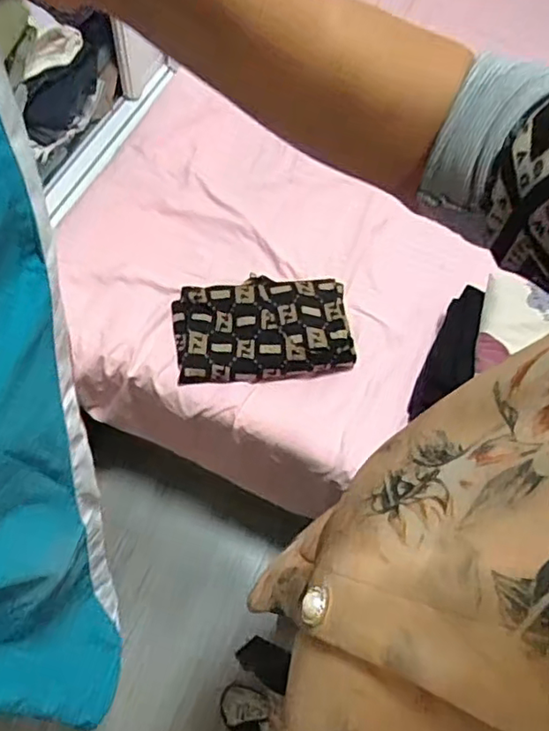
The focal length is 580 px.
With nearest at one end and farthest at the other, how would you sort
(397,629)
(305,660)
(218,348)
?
1. (397,629)
2. (305,660)
3. (218,348)

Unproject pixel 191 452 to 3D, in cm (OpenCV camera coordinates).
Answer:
(-16.5, 17.3, 114.1)

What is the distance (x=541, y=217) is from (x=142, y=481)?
4.097ft

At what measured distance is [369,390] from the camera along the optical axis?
1.020 meters

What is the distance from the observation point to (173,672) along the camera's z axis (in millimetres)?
1260

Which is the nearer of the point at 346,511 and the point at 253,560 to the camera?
the point at 346,511

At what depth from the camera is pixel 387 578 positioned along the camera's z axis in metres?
0.273

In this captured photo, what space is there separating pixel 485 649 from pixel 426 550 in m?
0.056

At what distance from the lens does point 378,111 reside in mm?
338

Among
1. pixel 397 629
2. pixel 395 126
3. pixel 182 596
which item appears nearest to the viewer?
pixel 397 629

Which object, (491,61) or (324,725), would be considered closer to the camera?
(324,725)

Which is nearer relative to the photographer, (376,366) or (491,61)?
(491,61)

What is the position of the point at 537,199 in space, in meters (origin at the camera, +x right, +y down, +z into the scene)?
(0.127, -0.080, 0.293)

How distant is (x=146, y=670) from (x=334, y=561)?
3.708ft

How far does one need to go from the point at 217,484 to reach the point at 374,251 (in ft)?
2.263

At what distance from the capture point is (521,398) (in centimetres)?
27.3

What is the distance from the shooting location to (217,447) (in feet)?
3.517

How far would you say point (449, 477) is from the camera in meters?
0.283

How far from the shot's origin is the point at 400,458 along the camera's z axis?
0.320m

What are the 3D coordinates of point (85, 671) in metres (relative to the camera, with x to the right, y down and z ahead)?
(-0.229, 0.369, 0.683)

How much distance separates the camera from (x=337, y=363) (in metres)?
0.969

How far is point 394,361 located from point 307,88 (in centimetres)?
75.2

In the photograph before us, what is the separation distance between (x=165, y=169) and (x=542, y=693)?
1166mm
